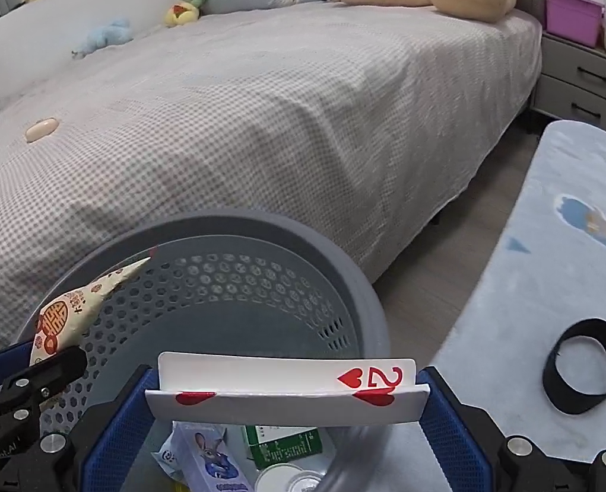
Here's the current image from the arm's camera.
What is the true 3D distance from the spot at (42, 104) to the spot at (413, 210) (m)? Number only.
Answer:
0.79
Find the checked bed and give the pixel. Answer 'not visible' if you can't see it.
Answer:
(227, 125)
